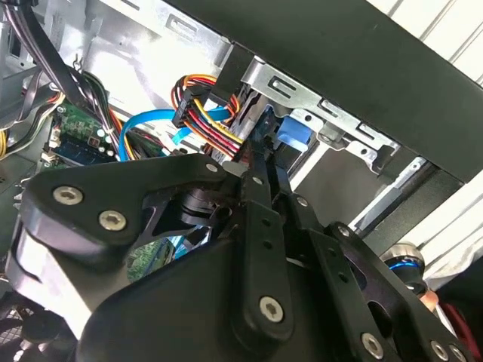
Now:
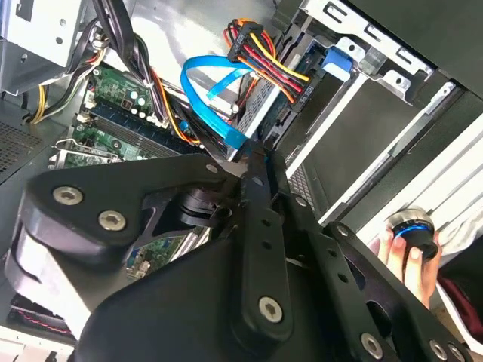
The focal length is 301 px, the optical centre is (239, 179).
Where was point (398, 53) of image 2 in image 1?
[359, 128]
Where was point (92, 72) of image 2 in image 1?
[56, 110]
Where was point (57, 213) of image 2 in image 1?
on the gripper
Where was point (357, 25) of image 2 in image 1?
[309, 100]
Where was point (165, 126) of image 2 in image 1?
hidden
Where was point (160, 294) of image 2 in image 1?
on the gripper
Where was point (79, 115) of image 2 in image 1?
[44, 154]
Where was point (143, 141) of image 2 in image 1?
hidden
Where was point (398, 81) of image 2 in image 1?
[364, 151]
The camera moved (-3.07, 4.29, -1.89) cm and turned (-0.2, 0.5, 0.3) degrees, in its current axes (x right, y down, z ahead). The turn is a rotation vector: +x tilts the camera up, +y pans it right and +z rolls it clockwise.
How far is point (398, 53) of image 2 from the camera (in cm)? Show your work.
Match in image 1: (359, 128)
Lens distortion: small
Corrected for the turn = (359, 128) rotated by (0.2, -0.5, -0.3) degrees = (356, 126)
Parallax in y = 126 - 53 = 73 px
Pixels from centre = 126 - 179 = -53 px
Depth = (focal length × move down - pixels from centre × move ahead) / parallax = (301 × 4.29 - (-53) × (-1.89)) / 73 = (1291.29 - 100.17) / 73 = 1191.12 / 73 = 16.3 cm
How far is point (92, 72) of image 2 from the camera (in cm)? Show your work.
Match in image 1: (56, 110)
Lens distortion: small
Corrected for the turn = (56, 110) rotated by (0.2, -0.5, -0.3) degrees = (52, 109)
Parallax in x = 52 - 92 = -40 px
Pixels from centre = 52 - 239 = -187 px
Depth = (focal length × move right - pixels from centre × move ahead) / parallax = (301 × (-3.07) - (-187) × (-1.89)) / (-40) = (-924.07 - 353.43) / (-40) = -1277.5 / (-40) = 31.9 cm
